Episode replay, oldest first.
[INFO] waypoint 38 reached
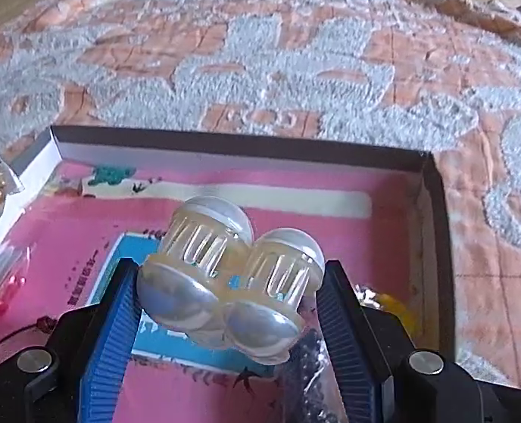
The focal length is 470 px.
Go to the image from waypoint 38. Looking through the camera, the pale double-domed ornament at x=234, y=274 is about 0.112 m away.
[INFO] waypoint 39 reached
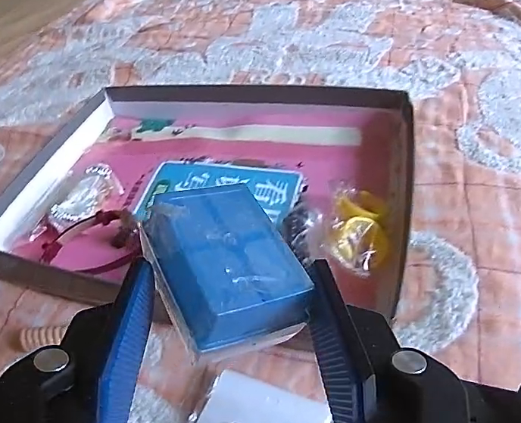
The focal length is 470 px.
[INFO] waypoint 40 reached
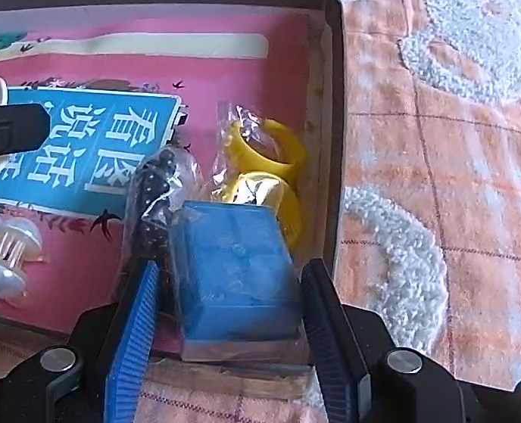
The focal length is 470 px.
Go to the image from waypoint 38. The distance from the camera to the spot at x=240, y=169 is 0.345 m.
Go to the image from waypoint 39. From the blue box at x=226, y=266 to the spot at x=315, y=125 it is 0.320 m.
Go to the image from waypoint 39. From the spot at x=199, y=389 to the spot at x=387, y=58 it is 0.407 m.
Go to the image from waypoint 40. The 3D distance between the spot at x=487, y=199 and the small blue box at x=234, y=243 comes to 0.136 m.
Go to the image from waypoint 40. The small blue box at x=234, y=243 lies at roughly 0.122 m from the camera.
